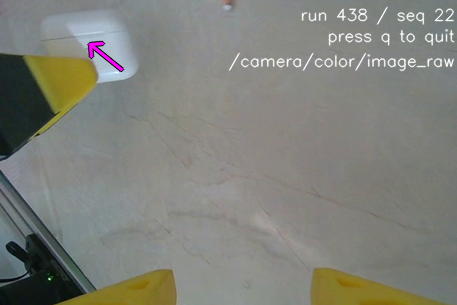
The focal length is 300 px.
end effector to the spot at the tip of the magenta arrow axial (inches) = 5.4
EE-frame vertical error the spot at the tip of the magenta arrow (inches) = up: 2.5
